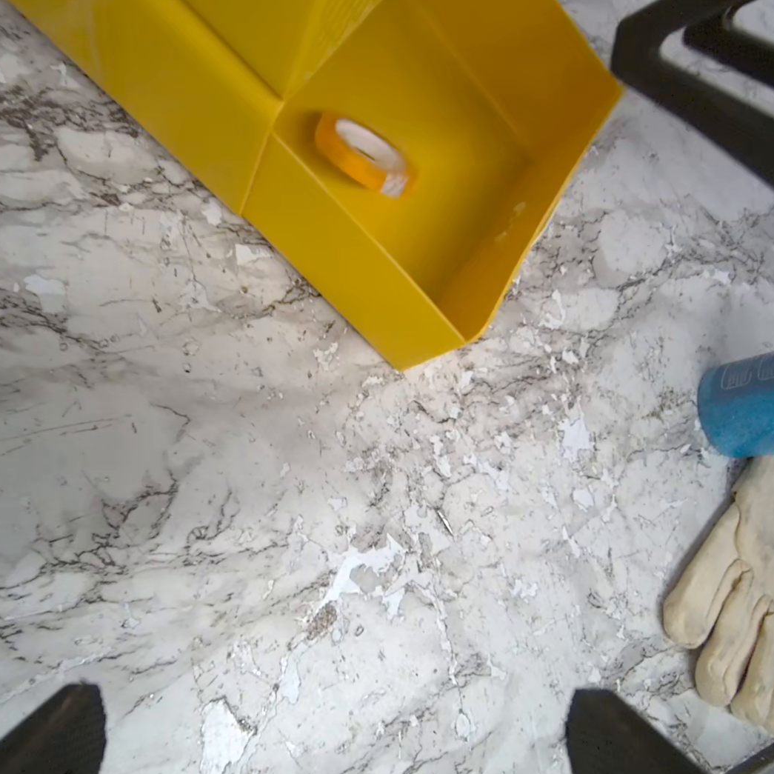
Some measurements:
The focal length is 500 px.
Operator: left or right for the glove located at [759, 594]
A) left B) right
Robot: B) right
Operator: For this image, determine the depth of the glove located at [759, 594].
A) 55.7cm B) 33.9cm
Robot: B) 33.9cm
